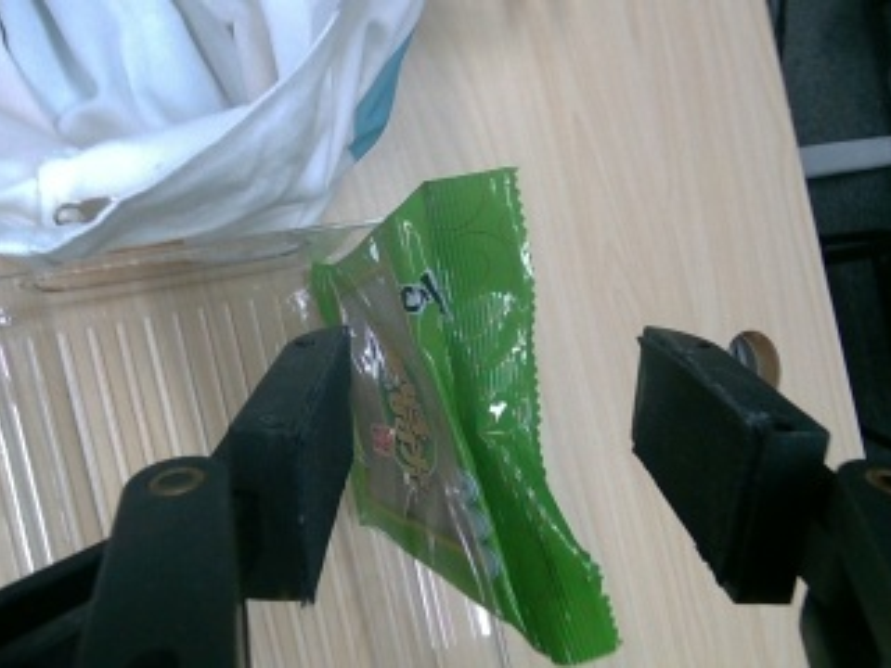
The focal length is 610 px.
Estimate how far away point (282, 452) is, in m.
0.07
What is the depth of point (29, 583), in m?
0.06
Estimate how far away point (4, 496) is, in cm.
22.4
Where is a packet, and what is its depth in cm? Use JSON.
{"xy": [466, 418], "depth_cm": 14.3}
